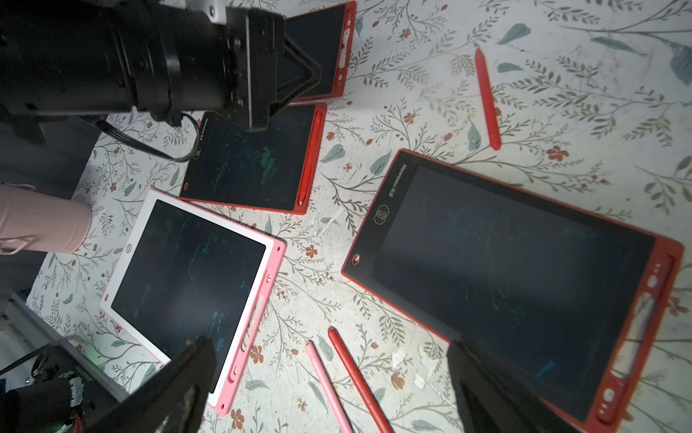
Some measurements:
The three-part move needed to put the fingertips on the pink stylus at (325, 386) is 0.011 m to the left, 0.158 m down and 0.078 m forward.
